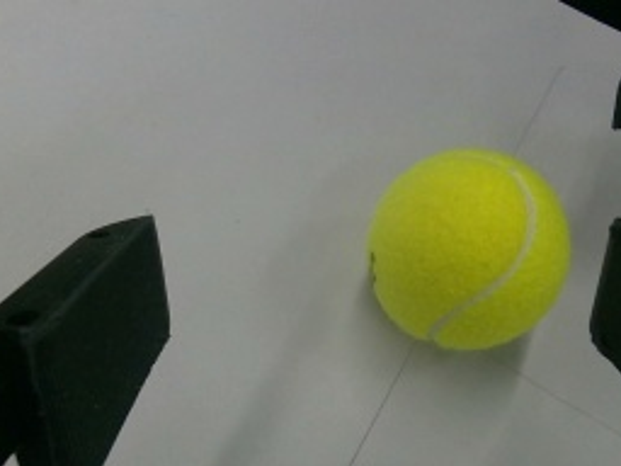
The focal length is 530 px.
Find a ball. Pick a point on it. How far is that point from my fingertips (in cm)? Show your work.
Where the fingertips would meet: pixel (370, 268), depth ≈ 10.8 cm
Ball: pixel (469, 251), depth ≈ 14.8 cm
Ahead = object depth − fingertip depth = 14.8 − 10.8 = 4.0 cm
Right of the fingertips ≈ 3.0 cm
Down from the fingertips ≈ -0.7 cm
Straight-line distance = √(ahead² + right² + down²) = √(4.0² + 3.0² + (-0.7)²) = 5.0 cm
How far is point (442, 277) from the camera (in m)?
0.151
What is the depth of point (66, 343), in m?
0.070
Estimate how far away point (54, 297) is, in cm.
7.2
